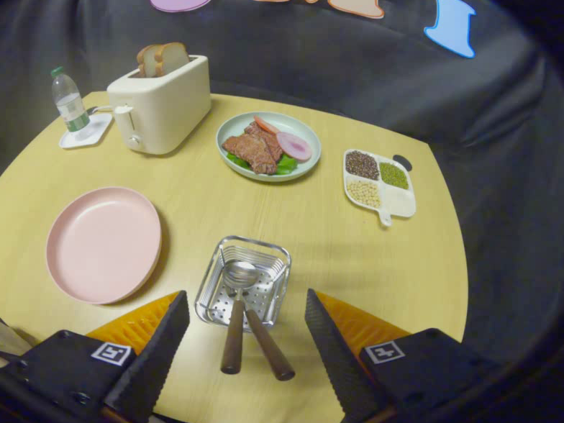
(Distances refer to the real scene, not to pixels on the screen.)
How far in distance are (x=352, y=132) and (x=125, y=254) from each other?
580 millimetres

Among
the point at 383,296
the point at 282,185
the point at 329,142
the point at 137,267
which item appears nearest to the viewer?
the point at 137,267

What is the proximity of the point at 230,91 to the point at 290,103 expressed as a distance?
20.3cm

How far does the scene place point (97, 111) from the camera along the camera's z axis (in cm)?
47.9

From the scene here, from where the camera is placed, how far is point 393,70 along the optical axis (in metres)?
0.493

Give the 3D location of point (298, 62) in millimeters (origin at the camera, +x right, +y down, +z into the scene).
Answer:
(64, -485, 544)

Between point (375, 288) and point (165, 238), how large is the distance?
333 mm

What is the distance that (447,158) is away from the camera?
0.622 metres

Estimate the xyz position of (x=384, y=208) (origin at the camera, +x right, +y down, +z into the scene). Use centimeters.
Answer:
(18.5, -0.5, 39.6)

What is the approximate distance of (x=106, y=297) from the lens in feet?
0.772

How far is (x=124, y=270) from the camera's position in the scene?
0.885 feet

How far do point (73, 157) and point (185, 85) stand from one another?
1.071 ft

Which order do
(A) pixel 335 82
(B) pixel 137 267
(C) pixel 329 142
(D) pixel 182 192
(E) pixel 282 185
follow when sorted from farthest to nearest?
(A) pixel 335 82 → (C) pixel 329 142 → (E) pixel 282 185 → (D) pixel 182 192 → (B) pixel 137 267

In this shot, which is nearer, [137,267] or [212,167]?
[137,267]

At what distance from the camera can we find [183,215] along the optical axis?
34.8cm

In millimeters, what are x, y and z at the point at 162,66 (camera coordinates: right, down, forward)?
(-206, -303, 307)

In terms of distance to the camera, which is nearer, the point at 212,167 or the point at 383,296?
the point at 383,296

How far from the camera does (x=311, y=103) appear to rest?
26.25 inches

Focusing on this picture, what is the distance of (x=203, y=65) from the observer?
378 millimetres

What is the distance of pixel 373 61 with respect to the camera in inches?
19.17

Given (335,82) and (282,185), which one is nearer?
(282,185)

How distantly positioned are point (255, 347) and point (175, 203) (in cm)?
27.8

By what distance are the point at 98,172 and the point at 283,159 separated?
373 mm
